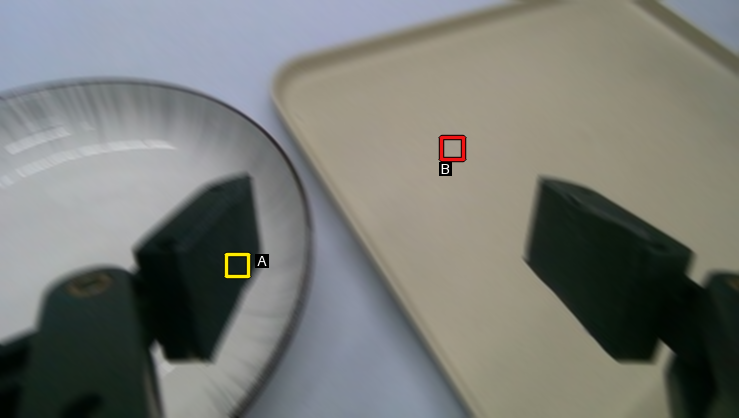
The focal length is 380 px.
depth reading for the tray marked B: 9.4 inches.
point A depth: 3.6 inches.
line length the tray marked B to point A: 6.9 inches.
